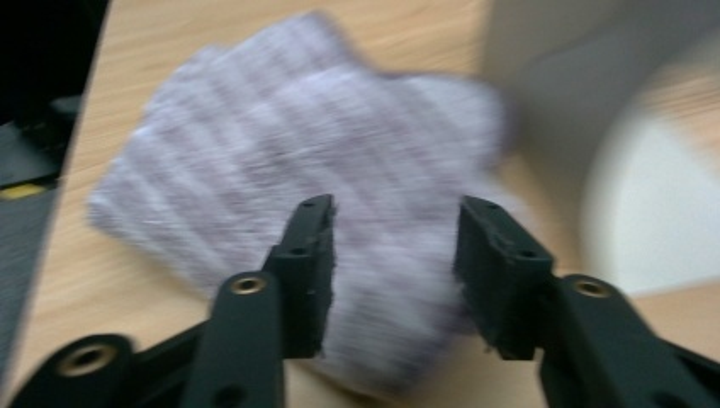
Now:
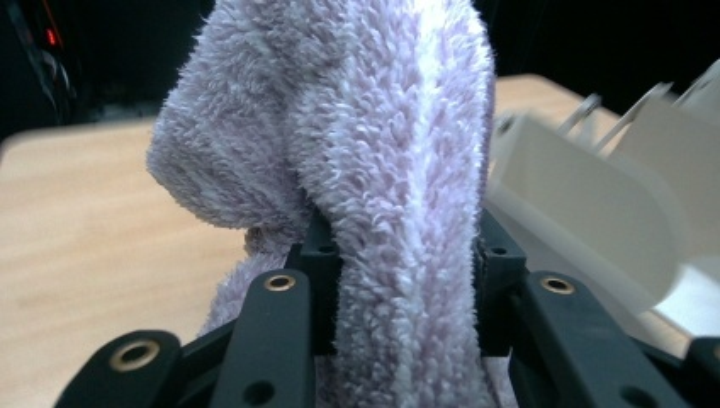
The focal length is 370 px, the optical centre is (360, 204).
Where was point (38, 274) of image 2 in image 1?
[154, 50]
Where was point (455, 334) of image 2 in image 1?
moved
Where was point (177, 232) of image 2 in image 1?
[274, 19]
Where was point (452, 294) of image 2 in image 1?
moved
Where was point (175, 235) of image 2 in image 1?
[272, 22]
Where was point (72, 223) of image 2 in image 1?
[178, 17]
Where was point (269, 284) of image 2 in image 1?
on the gripper
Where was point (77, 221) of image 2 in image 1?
[182, 16]
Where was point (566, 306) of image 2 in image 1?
on the gripper
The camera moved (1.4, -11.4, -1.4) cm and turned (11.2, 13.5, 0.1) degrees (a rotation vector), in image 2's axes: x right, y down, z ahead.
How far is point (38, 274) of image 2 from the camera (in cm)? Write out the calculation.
Match in image 1: (154, 50)
Lens distortion: small
With the camera's turn undone = (154, 50) rotated by (-11.2, -13.5, -0.1) degrees = (39, 111)
Shift in y = 111 - 274 = -163 px
Pixels from centre = 111 - 204 = -93 px
Depth = (focal length * move down - pixels from centre * move ahead) / shift = (370 * (-11.4) - (-93) * (-1.4)) / (-163) = (-4218 - 130.2) / (-163) = -4348.2 / (-163) = 26.7 cm
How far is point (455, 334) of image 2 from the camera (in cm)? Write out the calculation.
Match in image 1: it moved, so can't triangulate
Depth by eye: about 7.2 cm
